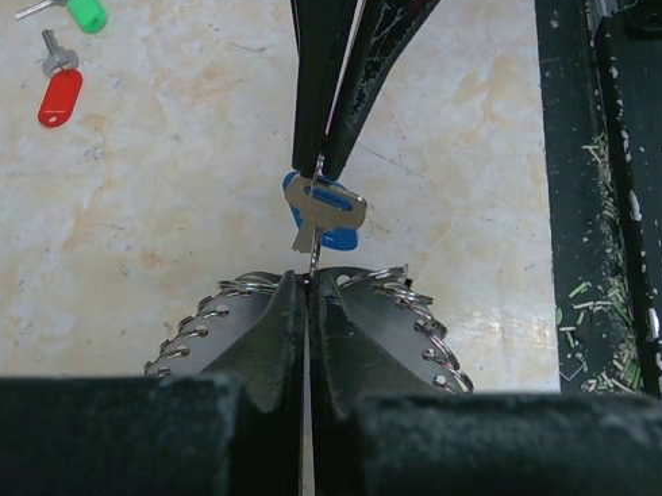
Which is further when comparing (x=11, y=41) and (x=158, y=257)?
(x=11, y=41)

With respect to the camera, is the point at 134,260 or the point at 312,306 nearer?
the point at 312,306

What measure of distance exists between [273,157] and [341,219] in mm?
164

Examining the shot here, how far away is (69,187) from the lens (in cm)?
30.6

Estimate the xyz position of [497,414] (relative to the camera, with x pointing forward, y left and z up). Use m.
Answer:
(0.034, -0.010, -0.010)

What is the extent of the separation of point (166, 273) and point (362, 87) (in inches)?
7.64

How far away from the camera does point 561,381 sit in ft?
0.85

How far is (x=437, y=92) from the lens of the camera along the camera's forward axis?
0.32 metres

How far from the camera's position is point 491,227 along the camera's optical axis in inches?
11.02

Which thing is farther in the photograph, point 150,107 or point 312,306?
point 150,107

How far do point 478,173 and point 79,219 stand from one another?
22.8 cm

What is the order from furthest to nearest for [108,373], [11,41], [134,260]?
[11,41], [134,260], [108,373]

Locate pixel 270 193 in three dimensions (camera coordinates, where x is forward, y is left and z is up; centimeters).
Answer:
(29.6, 3.4, 3.1)

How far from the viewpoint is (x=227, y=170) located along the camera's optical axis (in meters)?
0.30

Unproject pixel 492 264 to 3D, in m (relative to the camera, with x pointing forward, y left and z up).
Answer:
(0.271, -0.081, -0.008)

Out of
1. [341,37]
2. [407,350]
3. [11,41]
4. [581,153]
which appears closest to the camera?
[341,37]

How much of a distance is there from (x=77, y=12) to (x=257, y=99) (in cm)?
16.6

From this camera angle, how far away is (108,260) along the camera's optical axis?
0.927ft

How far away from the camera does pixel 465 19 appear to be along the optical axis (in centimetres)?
35.0

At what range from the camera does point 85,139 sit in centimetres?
32.2

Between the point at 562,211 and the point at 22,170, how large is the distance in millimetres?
321

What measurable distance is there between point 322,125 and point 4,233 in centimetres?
25.2

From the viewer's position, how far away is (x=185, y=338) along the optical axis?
0.515ft
